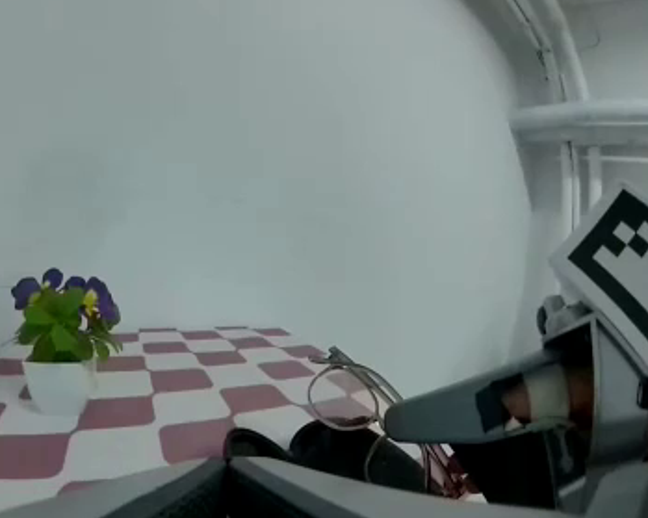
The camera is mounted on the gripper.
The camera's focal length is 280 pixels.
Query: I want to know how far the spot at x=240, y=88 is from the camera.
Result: about 65.5 cm
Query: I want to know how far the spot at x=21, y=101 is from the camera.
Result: about 33.8 cm
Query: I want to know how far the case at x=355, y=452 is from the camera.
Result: about 22.0 cm
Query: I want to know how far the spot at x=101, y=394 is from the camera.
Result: about 23.4 cm
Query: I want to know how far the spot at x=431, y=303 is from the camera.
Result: about 119.2 cm
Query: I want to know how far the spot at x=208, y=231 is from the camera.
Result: about 60.9 cm
